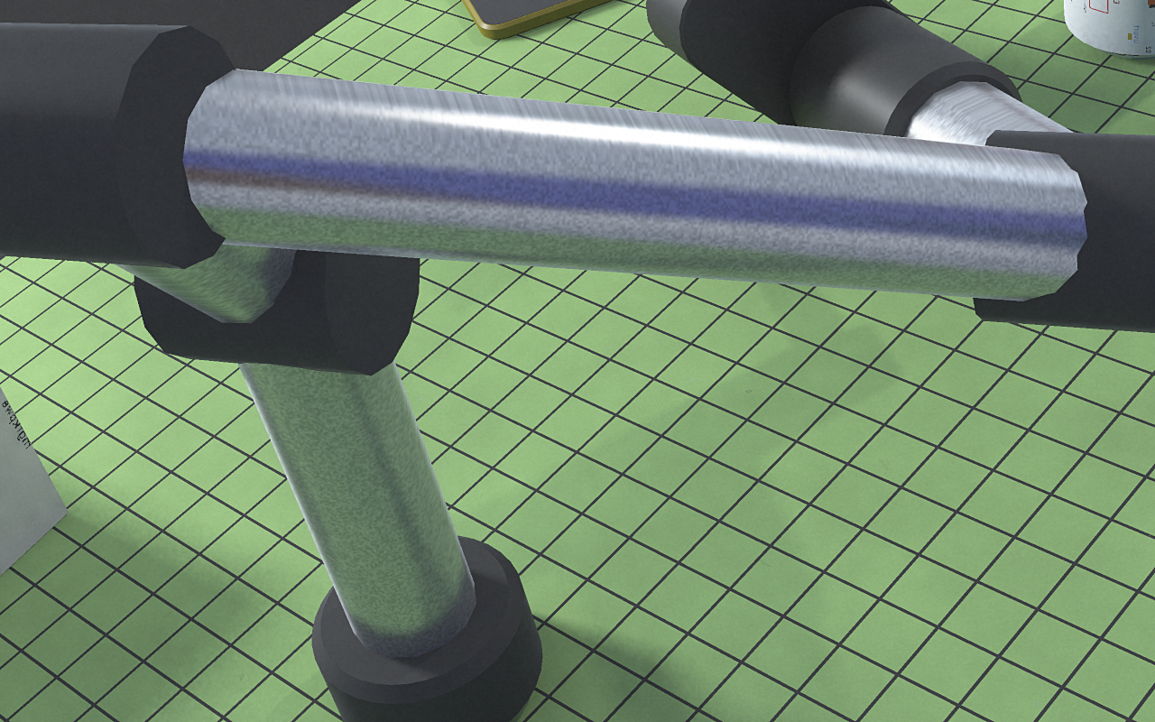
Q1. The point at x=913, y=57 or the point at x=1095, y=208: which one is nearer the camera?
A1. point at x=1095, y=208

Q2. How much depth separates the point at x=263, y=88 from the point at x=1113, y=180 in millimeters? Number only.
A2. 67

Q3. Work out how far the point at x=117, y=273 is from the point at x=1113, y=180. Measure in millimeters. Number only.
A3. 472

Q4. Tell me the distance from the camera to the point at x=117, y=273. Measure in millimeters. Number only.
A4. 824

